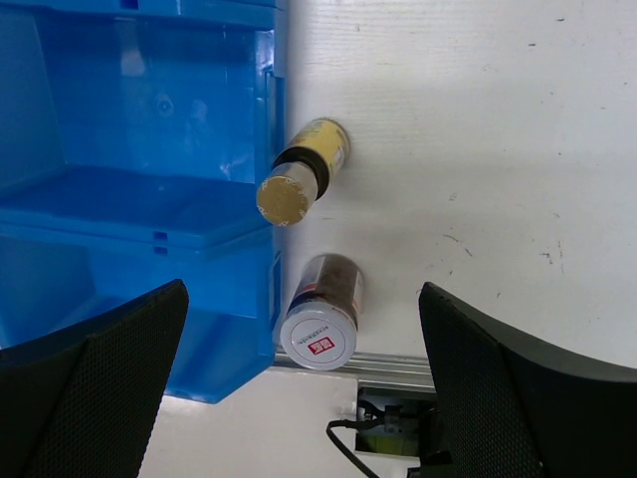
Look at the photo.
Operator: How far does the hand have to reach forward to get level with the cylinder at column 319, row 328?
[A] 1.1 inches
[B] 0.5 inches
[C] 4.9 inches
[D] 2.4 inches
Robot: D
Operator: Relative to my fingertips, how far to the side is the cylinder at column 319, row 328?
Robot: 0.3 inches to the right
